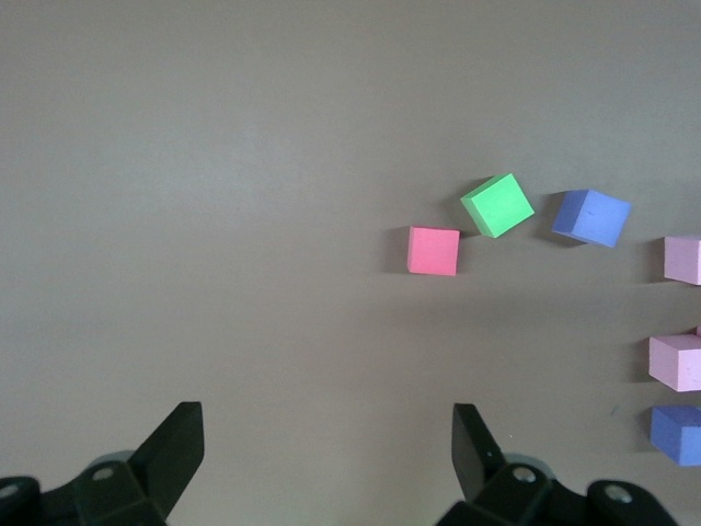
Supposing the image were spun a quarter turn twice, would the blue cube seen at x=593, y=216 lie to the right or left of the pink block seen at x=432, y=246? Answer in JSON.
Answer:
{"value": "left"}
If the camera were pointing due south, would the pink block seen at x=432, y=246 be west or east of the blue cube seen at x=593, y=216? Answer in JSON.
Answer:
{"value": "east"}
